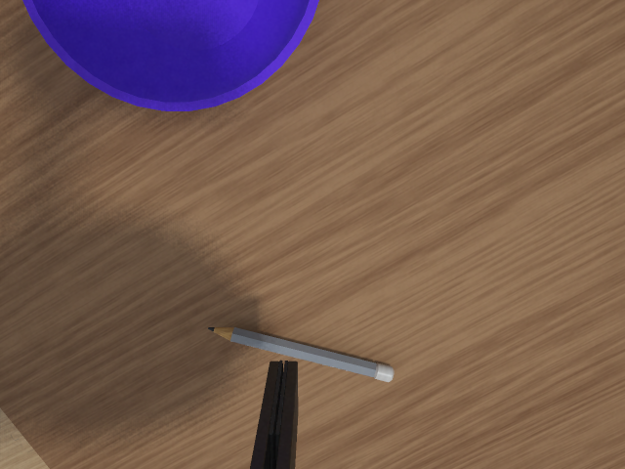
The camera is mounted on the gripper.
1. What's the straight distance from the spot at (x=215, y=27) over to the pencil at (x=306, y=353)? Round it. Answer in a sentence.
In the real scene, the spot at (x=215, y=27) and the pencil at (x=306, y=353) are separated by 14 centimeters, point to point.
2. From this vantage point, how far off is the spot at (x=134, y=91)? Round it. Answer in a sentence.
Seen from the camera, the spot at (x=134, y=91) lies at a depth of 16 centimeters.
3. Which is further off, the spot at (x=215, y=27) or the spot at (x=437, y=311)? Answer in a sentence.
Ranking the spot at (x=215, y=27) and the spot at (x=437, y=311) by depth, the farther comes out as the spot at (x=437, y=311).
4. i need the depth for the pencil at (x=306, y=353)
Round it. Answer in a sentence.
The picture puts the pencil at (x=306, y=353) at a depth of 21 centimeters.
5. How far is the spot at (x=121, y=227) to the spot at (x=582, y=254)? Round it. Answer in a sentence.
The straight-line distance between the spot at (x=121, y=227) and the spot at (x=582, y=254) is 20 centimeters.
6. Please compute the straight-line distance between the spot at (x=112, y=364) and the spot at (x=134, y=91). Round it. Answer in a sentence.
Going straight from the spot at (x=112, y=364) to the spot at (x=134, y=91) covers 13 centimeters.
7. Quick one: depth of the spot at (x=582, y=254)? Round it. Answer in a sentence.
The spot at (x=582, y=254) lies at roughly 20 centimeters from the camera.
8. Which of the spot at (x=396, y=24) and the spot at (x=112, y=364) is at the front, depth-wise? Answer in a sentence.
The spot at (x=396, y=24) and the spot at (x=112, y=364) differ in depth, and the closer of them is the spot at (x=396, y=24).
